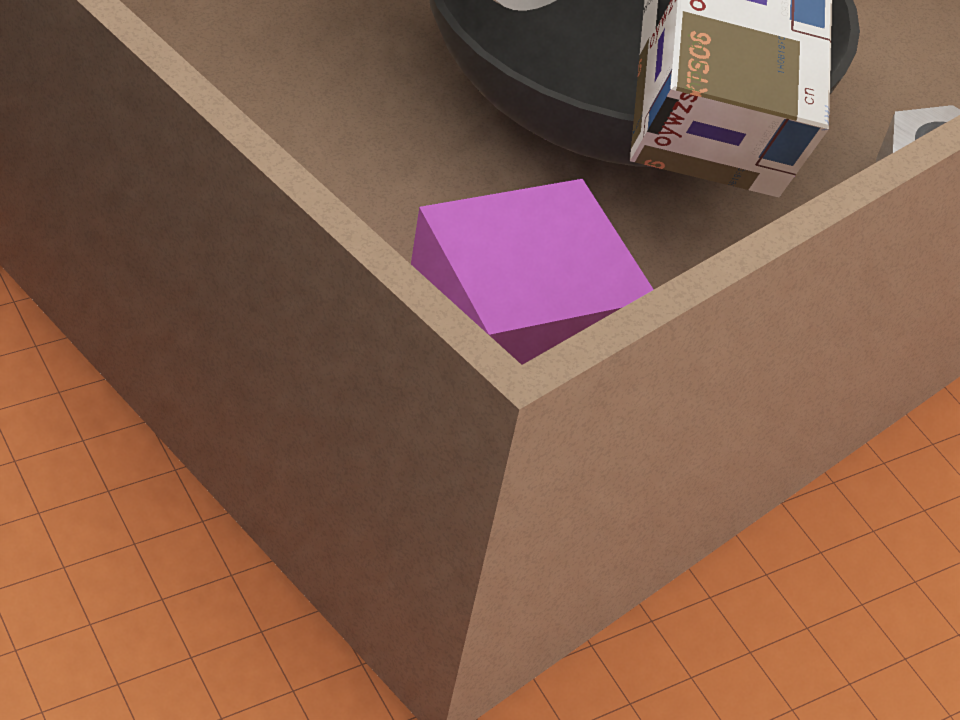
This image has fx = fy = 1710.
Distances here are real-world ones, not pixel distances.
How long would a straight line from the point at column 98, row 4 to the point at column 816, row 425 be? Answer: 20.9cm
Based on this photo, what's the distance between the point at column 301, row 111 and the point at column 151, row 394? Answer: 14.0cm
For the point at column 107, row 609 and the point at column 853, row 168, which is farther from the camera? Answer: The point at column 853, row 168
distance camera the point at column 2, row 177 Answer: 46.1cm
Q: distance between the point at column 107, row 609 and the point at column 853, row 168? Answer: 29.2cm
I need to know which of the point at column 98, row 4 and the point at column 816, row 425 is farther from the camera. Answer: The point at column 816, row 425
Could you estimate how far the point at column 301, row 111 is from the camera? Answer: 55.2cm
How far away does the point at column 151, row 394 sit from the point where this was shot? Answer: 44.7cm
